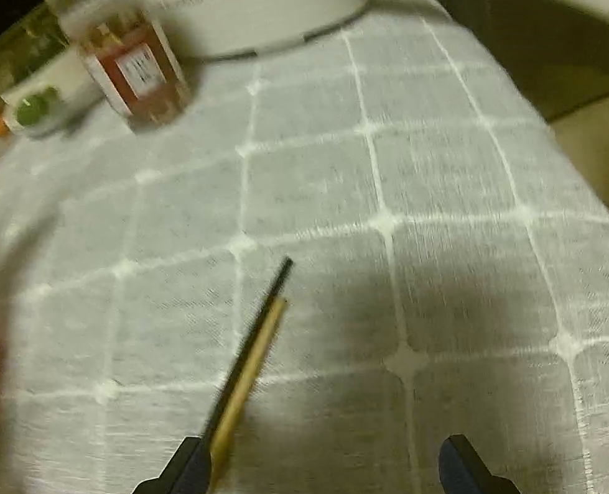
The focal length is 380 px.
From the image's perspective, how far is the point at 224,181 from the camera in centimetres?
22.0

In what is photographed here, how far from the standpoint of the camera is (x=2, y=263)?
0.24 meters

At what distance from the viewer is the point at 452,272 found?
0.16 metres

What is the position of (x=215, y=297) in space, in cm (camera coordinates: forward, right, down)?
(17.8, -4.2, 2.3)

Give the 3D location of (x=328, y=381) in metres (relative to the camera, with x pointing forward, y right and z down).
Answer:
(0.145, 0.009, 0.053)

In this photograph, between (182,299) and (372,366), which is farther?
(182,299)

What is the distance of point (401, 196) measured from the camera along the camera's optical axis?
0.19 meters

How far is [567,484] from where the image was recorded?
3.87 inches

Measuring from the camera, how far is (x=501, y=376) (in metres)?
0.13

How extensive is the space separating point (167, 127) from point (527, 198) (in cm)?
24.3

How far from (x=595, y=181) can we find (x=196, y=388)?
0.72 meters

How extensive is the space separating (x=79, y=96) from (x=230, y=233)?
0.813ft

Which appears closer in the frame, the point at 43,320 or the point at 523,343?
the point at 523,343

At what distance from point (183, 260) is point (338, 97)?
5.65 inches

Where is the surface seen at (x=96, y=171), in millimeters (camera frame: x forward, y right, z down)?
(263, -158, -67)

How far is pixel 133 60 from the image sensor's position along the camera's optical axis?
220mm

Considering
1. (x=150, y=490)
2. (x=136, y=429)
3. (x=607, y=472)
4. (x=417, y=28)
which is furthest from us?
(x=417, y=28)

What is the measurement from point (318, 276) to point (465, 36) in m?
0.26

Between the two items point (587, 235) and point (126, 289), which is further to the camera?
point (126, 289)

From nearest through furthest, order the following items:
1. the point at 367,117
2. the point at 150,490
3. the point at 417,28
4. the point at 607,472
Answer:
the point at 150,490
the point at 607,472
the point at 367,117
the point at 417,28

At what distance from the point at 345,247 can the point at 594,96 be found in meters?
0.88

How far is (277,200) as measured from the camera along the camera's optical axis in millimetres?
203

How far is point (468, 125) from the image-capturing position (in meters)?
0.21
